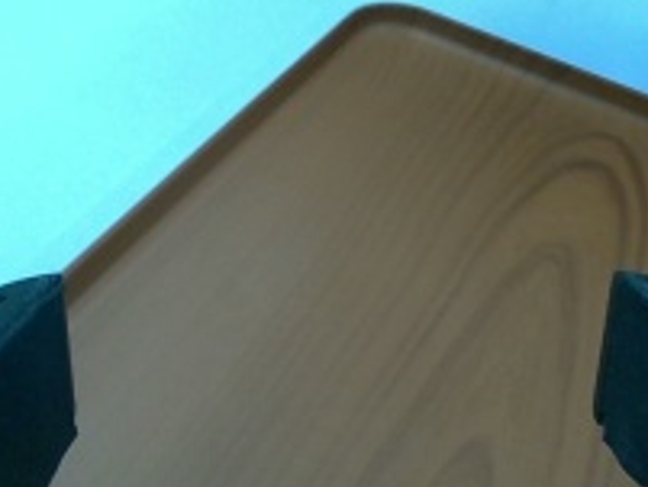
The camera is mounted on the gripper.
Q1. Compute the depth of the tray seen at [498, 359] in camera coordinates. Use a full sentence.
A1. From the viewpoint of this photo, the tray seen at [498, 359] is 10.4 inches away.

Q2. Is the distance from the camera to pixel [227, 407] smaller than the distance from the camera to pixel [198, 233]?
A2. Yep

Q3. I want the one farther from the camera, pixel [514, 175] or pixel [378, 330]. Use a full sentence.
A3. Comparing pixel [514, 175] with pixel [378, 330], the object at greater depth is pixel [514, 175].

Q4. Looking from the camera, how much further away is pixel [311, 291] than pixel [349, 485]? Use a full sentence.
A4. The front-to-back separation from pixel [349, 485] back to pixel [311, 291] is 1.9 inches.

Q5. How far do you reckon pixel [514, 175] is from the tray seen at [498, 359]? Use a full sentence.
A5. Taking depth into account, pixel [514, 175] and the tray seen at [498, 359] are 4.3 inches apart.

